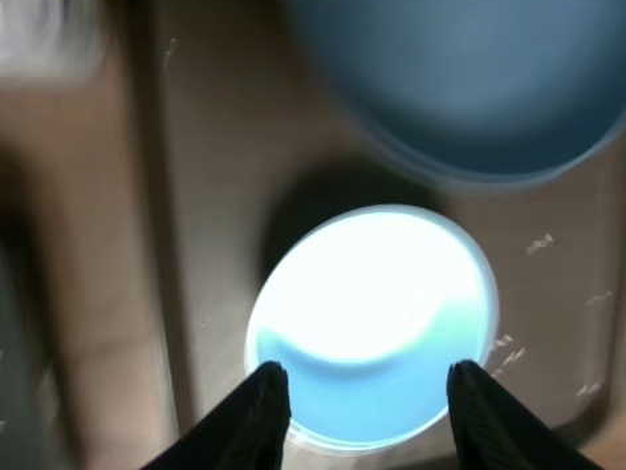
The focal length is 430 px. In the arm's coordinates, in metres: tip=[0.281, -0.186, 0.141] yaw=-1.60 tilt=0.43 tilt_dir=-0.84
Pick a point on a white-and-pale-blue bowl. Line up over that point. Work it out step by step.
White-and-pale-blue bowl: at (374, 317)
Spot straight below the gripper: (275, 251)
Offset right in the picture ≈ 0.055 m
Offset up in the picture ≈ -0.042 m
Picture right, in the arm's axes = (cos(yaw), sin(yaw)) = (cos(-1.60), sin(-1.60)) = (-0.029, -1.000)
Picture up, in the arm's axes = (-sin(yaw), cos(yaw)) = (1.000, -0.029)
Move = offset right × picture right + offset up × picture up = 0.055 × (-0.029, -1.000) + (-0.042) × (1.000, -0.029) = (-0.044, -0.054) m
Target = tip + move = (0.281, -0.186) + (-0.044, -0.054) = (0.237, -0.240) m
Distance to move = √((-0.044)² + (-0.054)²) = 0.070 m
Already lined up (within 0.02 m)? 0.070 ≥ 0.02, so no
